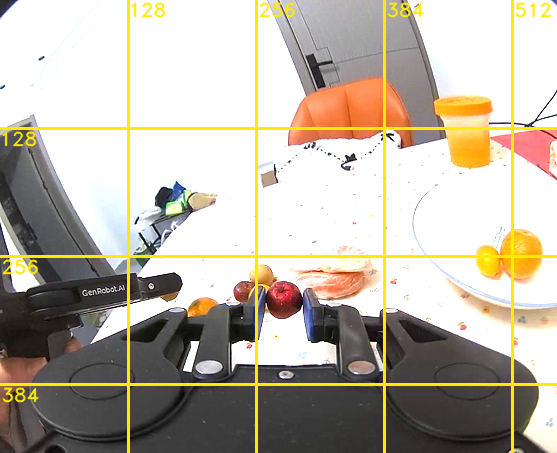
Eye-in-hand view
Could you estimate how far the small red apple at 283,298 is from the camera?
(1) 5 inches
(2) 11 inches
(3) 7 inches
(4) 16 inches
(1) 5 inches
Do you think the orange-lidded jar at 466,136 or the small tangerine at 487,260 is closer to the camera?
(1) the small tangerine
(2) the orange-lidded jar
(1) the small tangerine
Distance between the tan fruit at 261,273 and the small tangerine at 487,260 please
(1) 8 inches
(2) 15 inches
(1) 8 inches
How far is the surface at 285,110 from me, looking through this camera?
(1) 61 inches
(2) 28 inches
(1) 61 inches
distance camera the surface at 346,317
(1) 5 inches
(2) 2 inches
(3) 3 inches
(3) 3 inches
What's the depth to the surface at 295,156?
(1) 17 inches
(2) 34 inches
(2) 34 inches
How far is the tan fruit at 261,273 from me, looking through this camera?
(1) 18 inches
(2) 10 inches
(2) 10 inches
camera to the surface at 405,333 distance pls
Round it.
3 inches.
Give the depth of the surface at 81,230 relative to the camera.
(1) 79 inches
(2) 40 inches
(1) 79 inches
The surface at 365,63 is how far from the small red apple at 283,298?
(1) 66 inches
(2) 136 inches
(1) 66 inches
